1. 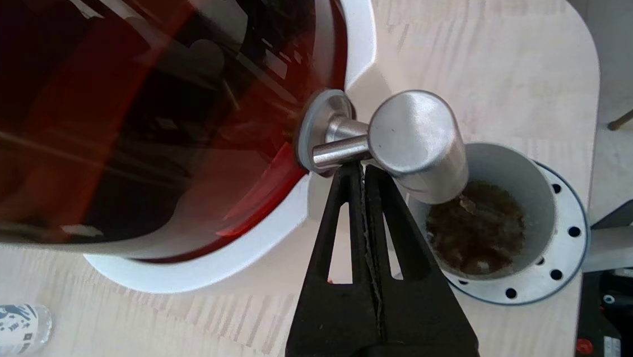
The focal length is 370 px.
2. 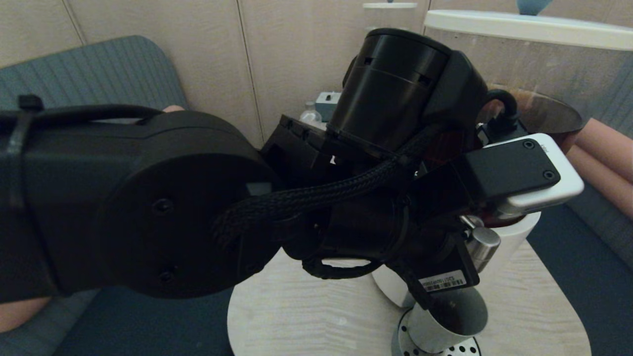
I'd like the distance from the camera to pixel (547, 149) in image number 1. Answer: 34.3cm
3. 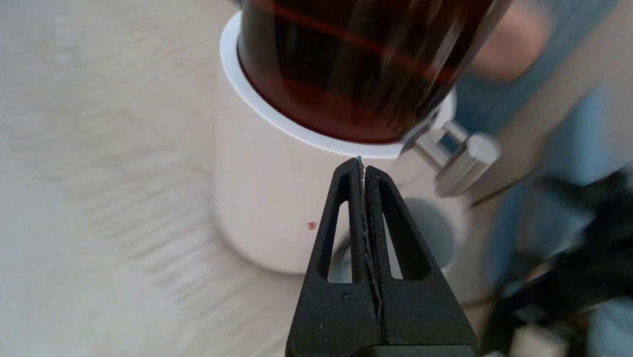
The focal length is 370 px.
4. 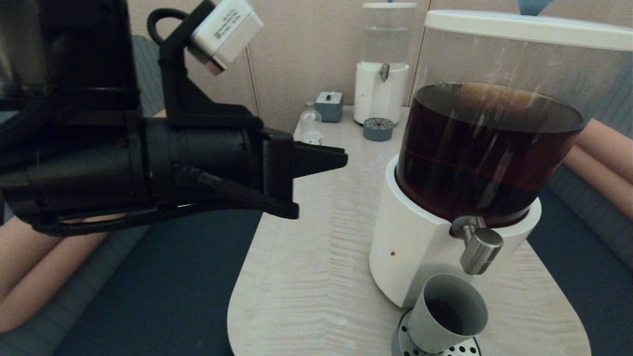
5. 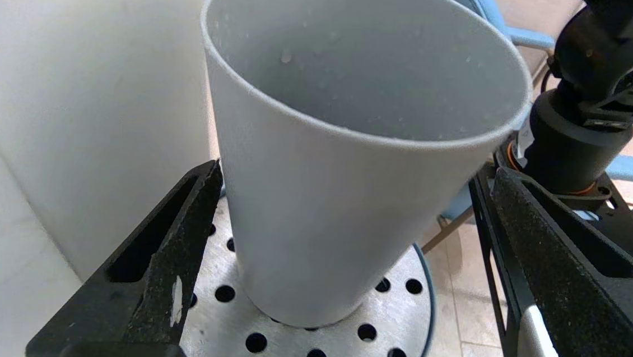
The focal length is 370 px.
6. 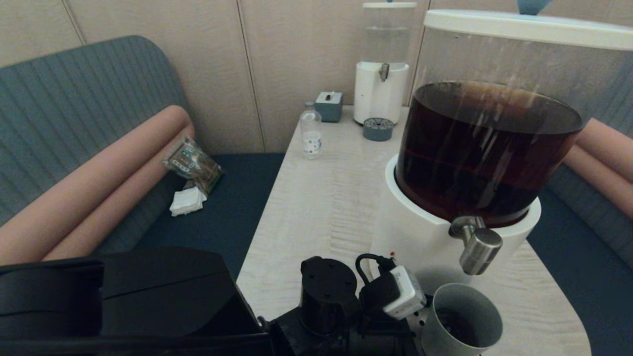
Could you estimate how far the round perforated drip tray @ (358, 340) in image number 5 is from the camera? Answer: 14.7cm
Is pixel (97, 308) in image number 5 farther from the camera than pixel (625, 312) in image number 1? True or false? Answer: false
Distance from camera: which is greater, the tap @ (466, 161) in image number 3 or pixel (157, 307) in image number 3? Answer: pixel (157, 307) in image number 3
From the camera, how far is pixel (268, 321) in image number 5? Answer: 15.1cm
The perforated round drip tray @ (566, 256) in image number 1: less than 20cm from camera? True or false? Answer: false
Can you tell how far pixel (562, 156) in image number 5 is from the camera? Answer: 32.2cm
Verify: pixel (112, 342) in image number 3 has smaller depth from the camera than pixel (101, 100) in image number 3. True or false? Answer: true
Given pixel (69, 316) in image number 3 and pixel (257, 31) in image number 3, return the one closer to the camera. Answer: pixel (257, 31) in image number 3
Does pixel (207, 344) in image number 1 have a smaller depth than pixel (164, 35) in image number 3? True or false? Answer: true
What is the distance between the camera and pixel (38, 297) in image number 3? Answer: 37.3cm
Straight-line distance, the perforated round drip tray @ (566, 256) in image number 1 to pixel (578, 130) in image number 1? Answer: 14.4cm
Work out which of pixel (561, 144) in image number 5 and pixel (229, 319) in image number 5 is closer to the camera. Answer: pixel (229, 319) in image number 5
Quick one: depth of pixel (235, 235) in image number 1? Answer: 15.4cm
